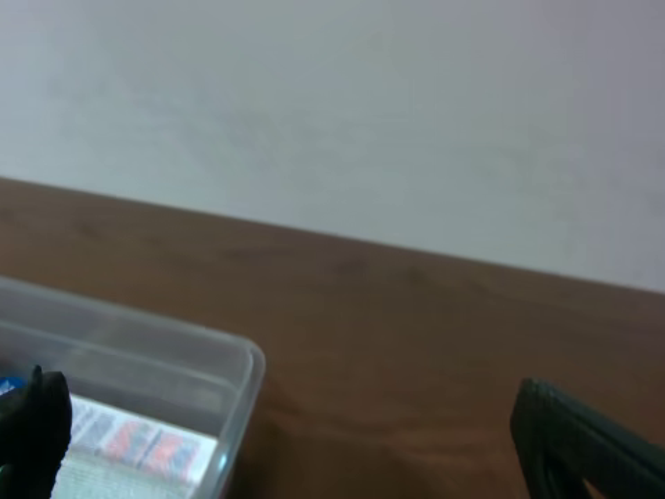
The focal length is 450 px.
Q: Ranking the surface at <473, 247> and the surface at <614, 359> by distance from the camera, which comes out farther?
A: The surface at <473, 247>
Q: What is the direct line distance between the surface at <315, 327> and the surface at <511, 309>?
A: 23.5 cm
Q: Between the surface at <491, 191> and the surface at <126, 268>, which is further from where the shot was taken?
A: The surface at <491, 191>
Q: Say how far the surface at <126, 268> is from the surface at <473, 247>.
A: 43.2 cm
